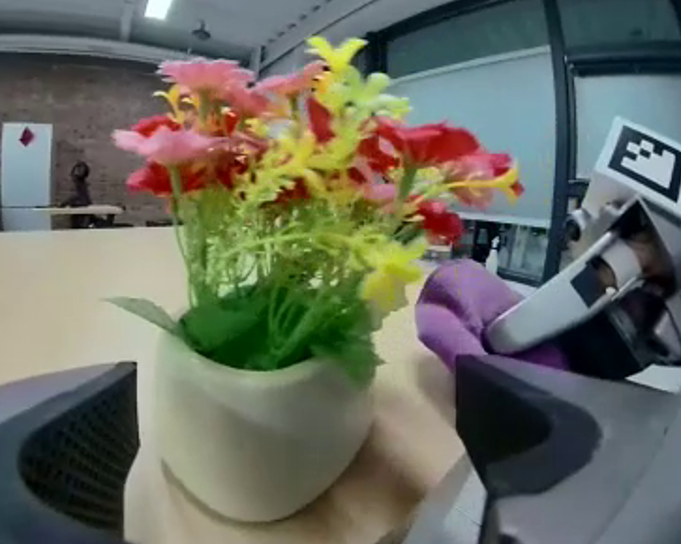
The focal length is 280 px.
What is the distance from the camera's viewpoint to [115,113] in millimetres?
2477

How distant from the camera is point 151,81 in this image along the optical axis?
2641 mm

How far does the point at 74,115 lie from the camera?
2.144 m

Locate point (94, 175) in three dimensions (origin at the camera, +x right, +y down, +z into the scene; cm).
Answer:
(-293.6, -108.1, 251.8)

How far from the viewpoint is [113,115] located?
246.8cm

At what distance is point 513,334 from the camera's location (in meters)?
0.177

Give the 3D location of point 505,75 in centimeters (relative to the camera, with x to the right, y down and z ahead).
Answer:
(129.1, -141.0, 169.0)

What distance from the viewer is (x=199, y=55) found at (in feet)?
9.278

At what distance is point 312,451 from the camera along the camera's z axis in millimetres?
115

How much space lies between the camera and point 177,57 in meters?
2.501

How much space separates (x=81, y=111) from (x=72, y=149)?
483 millimetres

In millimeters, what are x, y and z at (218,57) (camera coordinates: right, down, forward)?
(-1709, -3072, 3112)

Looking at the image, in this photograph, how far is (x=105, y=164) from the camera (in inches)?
101.45
